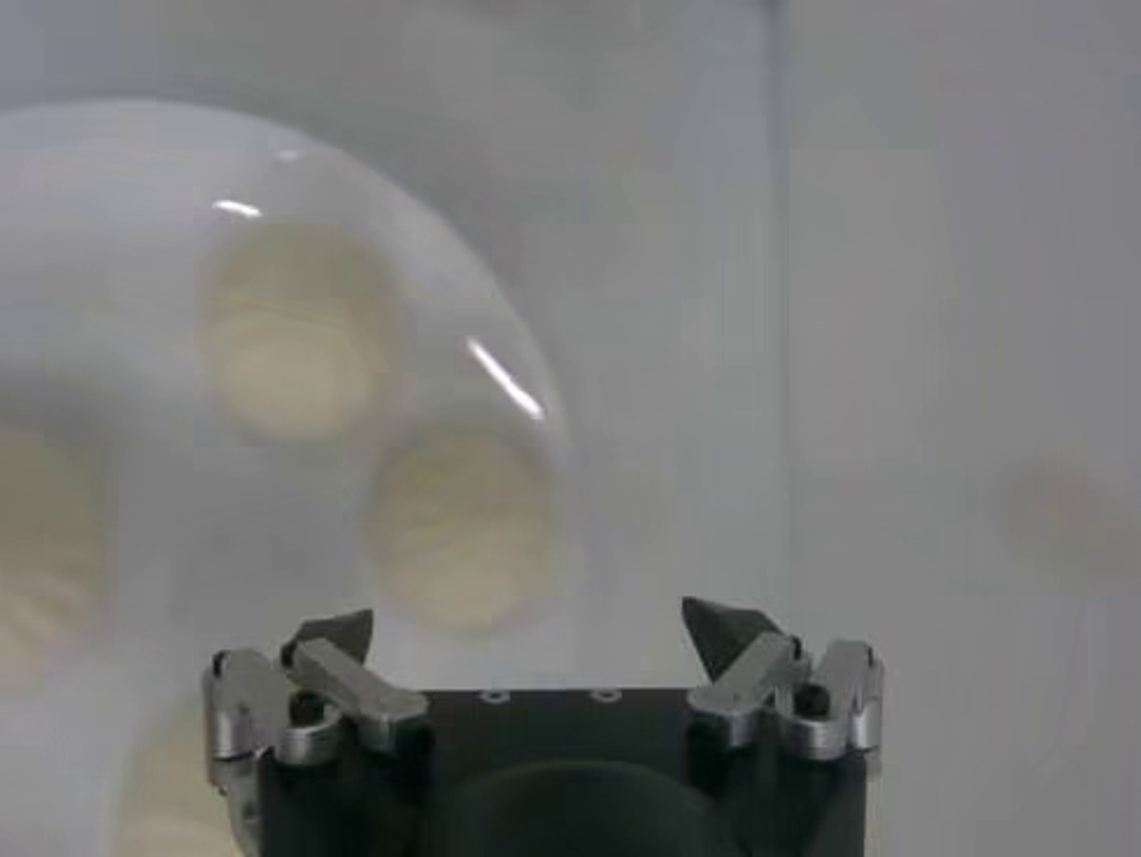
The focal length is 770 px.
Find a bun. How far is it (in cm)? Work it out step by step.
Position in the image: (462, 525)
Opposite edges: (463, 420), (463, 634)
Span in pixels = 634 - 420 = 214 px
True span ≈ 9.5 cm
Distance from the camera = focal length * true span / span in pixels = 770 * 9.5 / 214 = 34.2 cm
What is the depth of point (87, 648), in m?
0.27
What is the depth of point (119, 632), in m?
0.27
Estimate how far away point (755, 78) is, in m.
0.51
